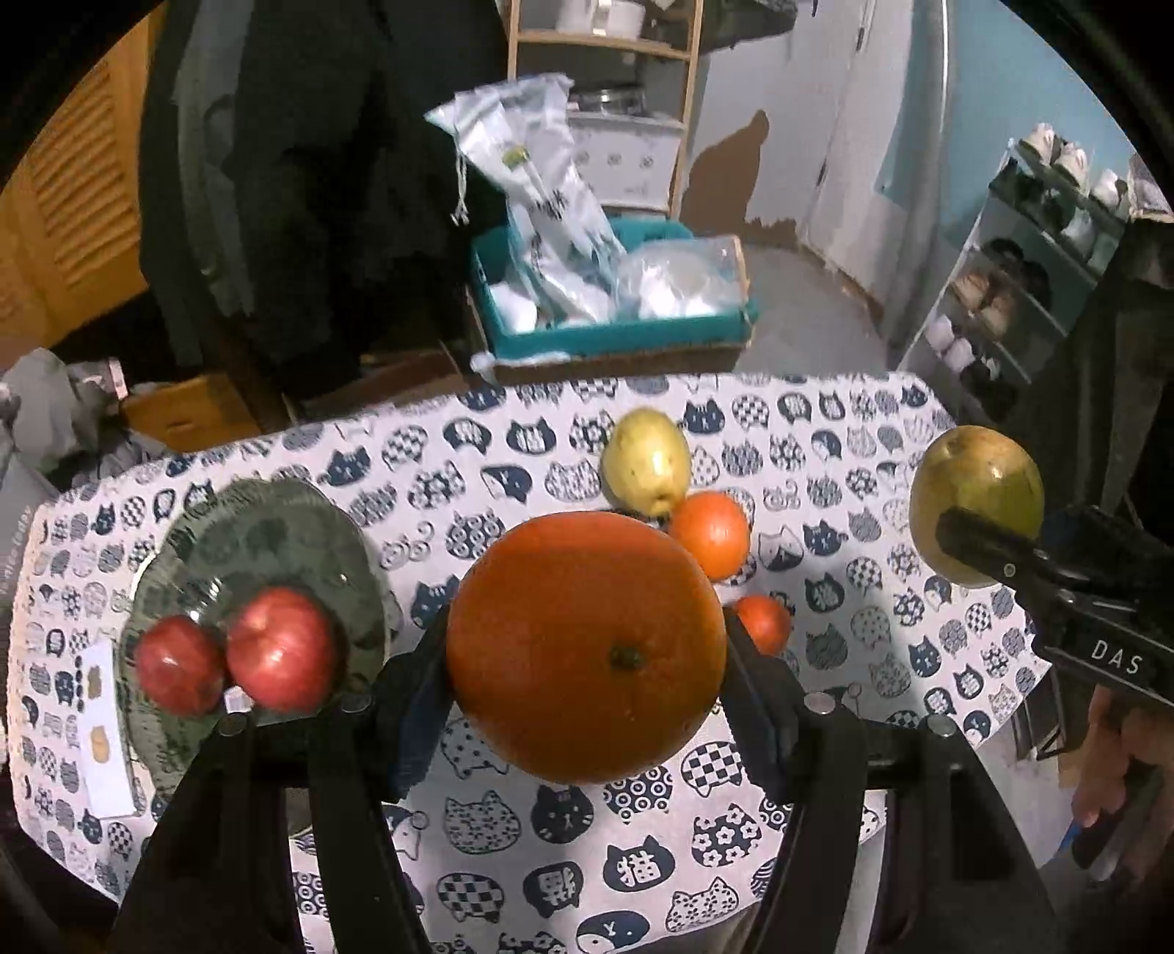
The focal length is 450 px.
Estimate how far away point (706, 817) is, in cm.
20.6
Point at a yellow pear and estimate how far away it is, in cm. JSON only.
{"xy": [648, 461], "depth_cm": 29.2}
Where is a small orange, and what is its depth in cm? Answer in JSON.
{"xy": [764, 622], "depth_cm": 25.8}
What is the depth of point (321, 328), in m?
0.477
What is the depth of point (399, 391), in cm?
67.9
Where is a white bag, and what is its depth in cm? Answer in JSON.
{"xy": [540, 198], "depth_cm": 42.5}
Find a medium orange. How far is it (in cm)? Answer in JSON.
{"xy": [710, 534], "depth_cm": 27.2}
